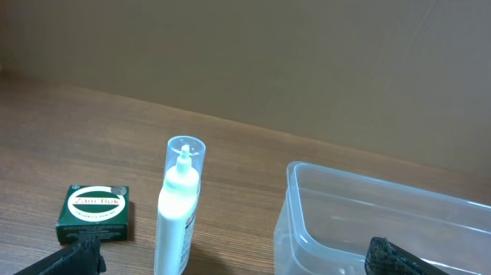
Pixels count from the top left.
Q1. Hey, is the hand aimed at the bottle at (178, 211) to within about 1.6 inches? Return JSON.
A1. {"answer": false}

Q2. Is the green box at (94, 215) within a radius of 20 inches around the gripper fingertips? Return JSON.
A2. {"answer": true}

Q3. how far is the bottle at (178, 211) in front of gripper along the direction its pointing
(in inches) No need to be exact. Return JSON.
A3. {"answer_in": 4}

